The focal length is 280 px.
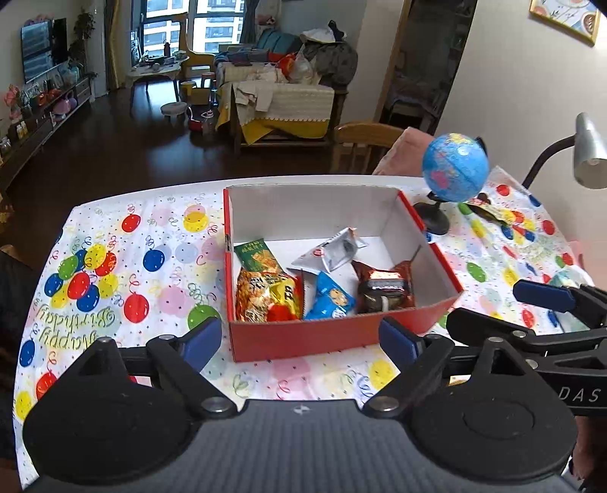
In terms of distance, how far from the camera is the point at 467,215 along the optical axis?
1.921ft

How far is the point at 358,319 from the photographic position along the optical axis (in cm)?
27.1

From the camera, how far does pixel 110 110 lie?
259.6 centimetres

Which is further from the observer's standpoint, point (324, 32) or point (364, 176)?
point (324, 32)

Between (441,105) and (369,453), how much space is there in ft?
11.758

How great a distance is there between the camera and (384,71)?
5.884ft

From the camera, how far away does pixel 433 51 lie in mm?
2876

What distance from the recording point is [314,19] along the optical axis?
2094 millimetres

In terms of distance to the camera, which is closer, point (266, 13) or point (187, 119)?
point (187, 119)

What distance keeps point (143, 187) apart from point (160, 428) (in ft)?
6.514

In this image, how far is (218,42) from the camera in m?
3.443

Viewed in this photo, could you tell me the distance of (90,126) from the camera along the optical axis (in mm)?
2293

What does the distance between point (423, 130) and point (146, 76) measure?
3300 millimetres

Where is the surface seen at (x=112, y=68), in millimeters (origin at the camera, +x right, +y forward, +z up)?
(-2832, 2890, 2779)

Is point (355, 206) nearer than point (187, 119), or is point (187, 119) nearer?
point (355, 206)

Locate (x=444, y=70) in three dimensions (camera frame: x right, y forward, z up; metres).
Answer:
(1.823, 2.717, 2.309)

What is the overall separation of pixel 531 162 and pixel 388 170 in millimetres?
552

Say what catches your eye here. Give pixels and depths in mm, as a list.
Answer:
- matt red-and-white cardboard box [304, 338]: 284 mm
